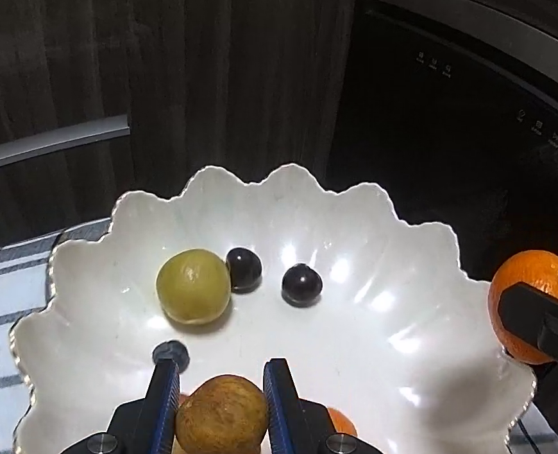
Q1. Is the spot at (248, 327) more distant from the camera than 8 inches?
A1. Yes

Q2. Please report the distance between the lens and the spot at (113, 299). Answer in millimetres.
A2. 231 millimetres

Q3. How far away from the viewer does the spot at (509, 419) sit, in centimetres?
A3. 16.8 centimetres

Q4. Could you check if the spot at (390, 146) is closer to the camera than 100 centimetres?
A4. Yes

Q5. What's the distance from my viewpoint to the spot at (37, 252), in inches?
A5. 11.3 inches

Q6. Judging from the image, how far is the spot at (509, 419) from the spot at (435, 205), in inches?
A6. 19.1 inches

